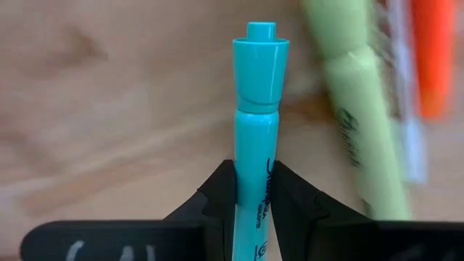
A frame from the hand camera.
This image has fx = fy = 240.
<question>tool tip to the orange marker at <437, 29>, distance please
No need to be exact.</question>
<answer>I estimate 3in.</answer>
